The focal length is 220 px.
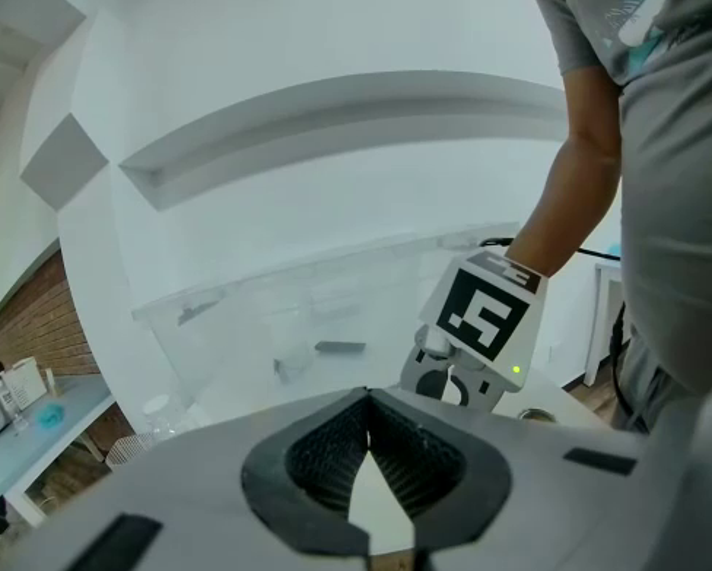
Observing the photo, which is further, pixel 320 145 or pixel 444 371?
pixel 320 145

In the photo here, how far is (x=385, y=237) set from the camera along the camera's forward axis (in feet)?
2.15

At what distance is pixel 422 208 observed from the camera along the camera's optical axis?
2.097 ft

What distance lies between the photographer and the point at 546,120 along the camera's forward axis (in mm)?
573

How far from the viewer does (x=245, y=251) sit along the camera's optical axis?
25.39 inches

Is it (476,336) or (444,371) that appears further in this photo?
(444,371)

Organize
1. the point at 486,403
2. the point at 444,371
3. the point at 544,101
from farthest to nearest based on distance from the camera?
the point at 544,101 → the point at 444,371 → the point at 486,403

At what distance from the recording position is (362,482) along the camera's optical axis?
0.24 m

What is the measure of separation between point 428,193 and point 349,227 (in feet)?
0.88

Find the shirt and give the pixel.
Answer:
(689, 123)

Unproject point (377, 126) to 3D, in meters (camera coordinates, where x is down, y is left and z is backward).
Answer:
(-0.486, -0.060, -0.578)

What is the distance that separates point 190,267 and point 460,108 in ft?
3.46

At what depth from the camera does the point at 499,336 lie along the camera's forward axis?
123 millimetres

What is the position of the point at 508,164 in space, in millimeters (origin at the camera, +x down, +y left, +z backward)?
(-428, -536, -614)

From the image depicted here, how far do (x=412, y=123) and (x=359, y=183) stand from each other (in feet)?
0.87

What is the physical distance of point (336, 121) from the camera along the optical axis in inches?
22.42

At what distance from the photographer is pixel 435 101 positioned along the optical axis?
0.56 meters

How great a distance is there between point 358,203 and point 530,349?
1.970 feet
